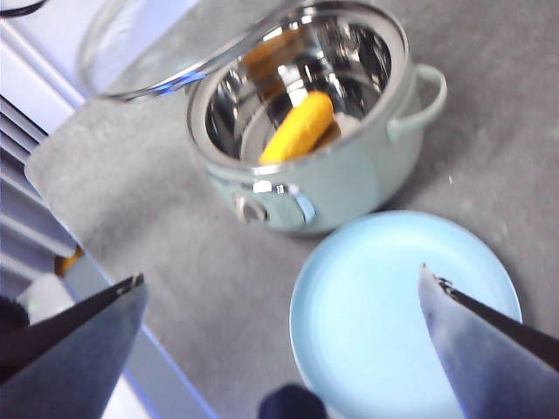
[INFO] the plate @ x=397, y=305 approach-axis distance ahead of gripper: 200 mm.
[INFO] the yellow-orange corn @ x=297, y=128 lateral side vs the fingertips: Right.
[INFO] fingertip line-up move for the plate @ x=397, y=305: Right: 106 mm; down: 150 mm.
